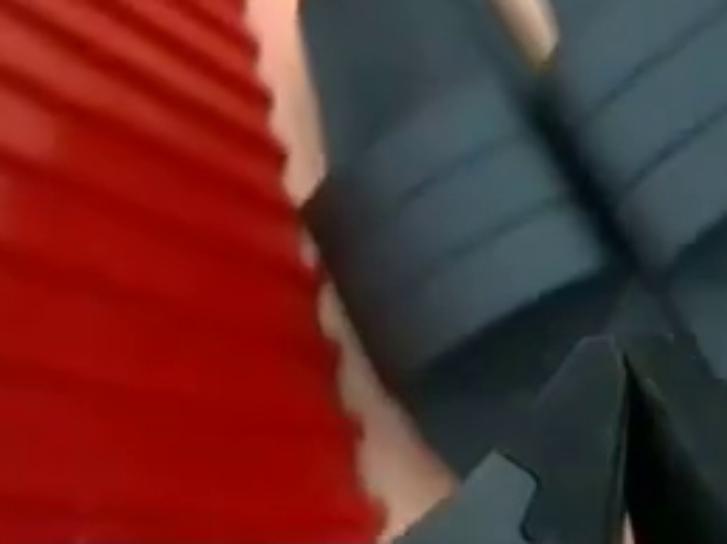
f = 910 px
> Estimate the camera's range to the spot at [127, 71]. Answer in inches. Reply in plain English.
The distance from the camera to the spot at [127, 71] is 12.7 inches.
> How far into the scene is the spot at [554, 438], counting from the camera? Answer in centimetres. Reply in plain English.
Along the camera's viewing axis, the spot at [554, 438] is 7.5 centimetres out.
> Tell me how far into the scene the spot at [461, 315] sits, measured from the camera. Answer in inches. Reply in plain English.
The spot at [461, 315] lies at roughly 10.2 inches from the camera.
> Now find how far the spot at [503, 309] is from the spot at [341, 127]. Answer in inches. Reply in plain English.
Measured point to point, the spot at [341, 127] and the spot at [503, 309] are 4.5 inches apart.
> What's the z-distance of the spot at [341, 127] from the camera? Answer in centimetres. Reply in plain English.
In this image, the depth of the spot at [341, 127] is roughly 33.4 centimetres.
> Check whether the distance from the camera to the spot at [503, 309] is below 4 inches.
no
